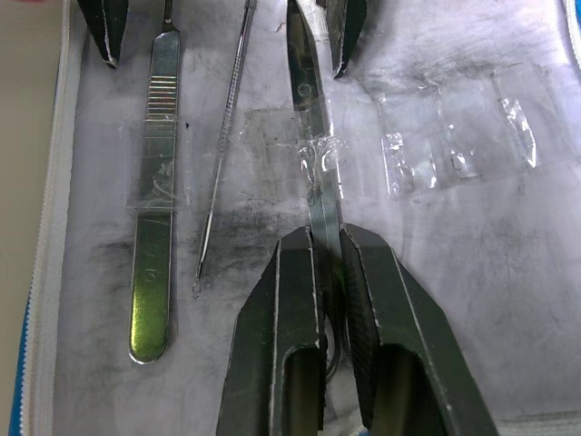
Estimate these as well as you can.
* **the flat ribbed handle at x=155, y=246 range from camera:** 9.7 centimeters
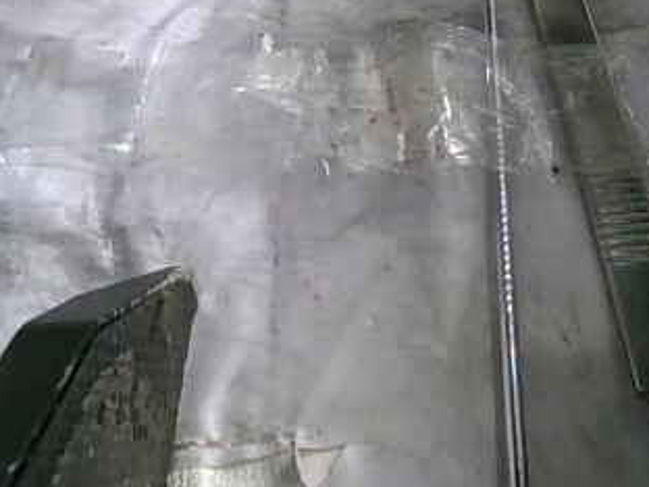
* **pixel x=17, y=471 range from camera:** 6.2 centimeters
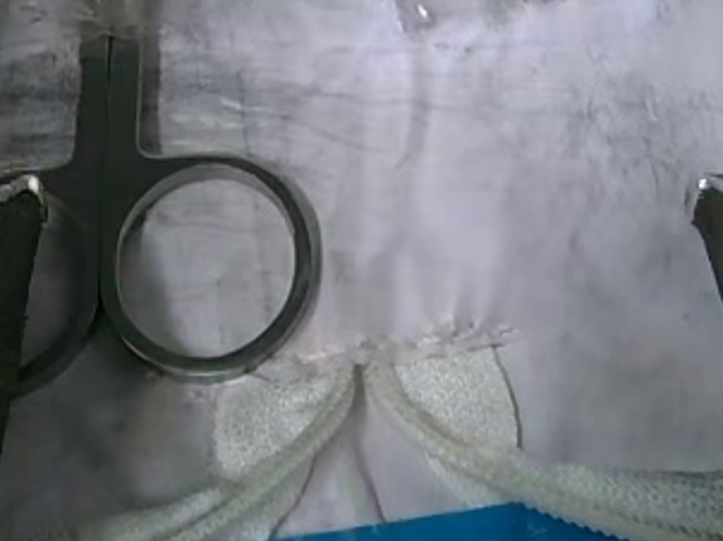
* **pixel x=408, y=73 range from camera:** 11.2 centimeters
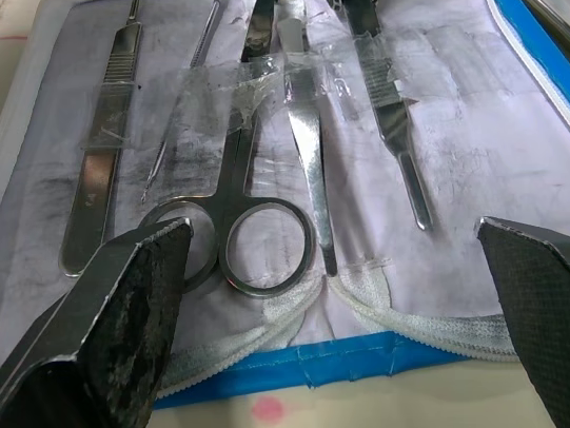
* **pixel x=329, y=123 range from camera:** 11.5 centimeters
